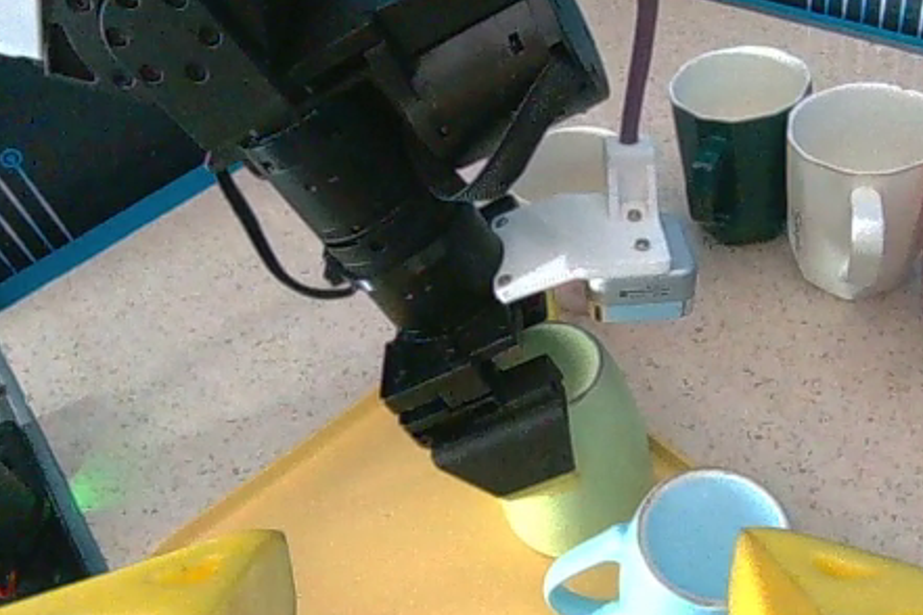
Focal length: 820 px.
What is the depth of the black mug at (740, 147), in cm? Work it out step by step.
Actual size ~ 12.6 cm
Endpoints: (740, 47), (740, 243)
Apparent size = 243 - 47 = 196 px
Distance from the camera = focal length * actual size / apparent size = 820 * 12.6 / 196 = 52.7 cm
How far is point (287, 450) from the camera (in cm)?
50.9
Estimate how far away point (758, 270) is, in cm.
53.6
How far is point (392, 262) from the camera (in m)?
0.291
